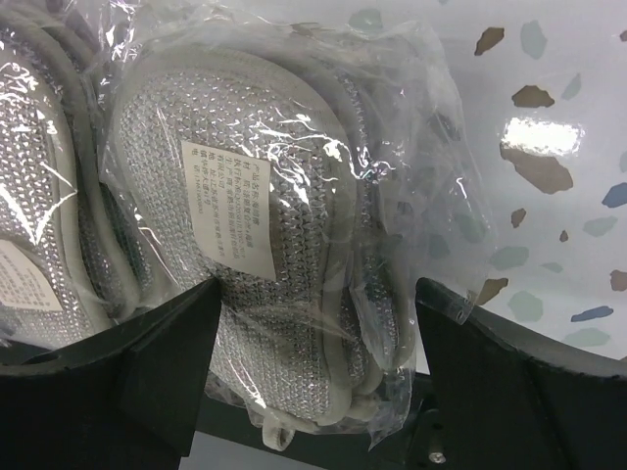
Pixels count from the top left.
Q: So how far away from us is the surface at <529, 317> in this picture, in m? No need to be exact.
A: 0.18 m
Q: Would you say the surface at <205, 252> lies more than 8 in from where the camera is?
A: no
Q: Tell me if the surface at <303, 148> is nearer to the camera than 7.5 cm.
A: no
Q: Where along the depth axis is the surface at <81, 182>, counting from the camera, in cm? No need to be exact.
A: 14 cm
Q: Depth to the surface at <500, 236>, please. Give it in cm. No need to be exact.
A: 16 cm
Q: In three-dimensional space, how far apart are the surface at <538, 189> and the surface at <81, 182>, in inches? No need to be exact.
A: 7 in
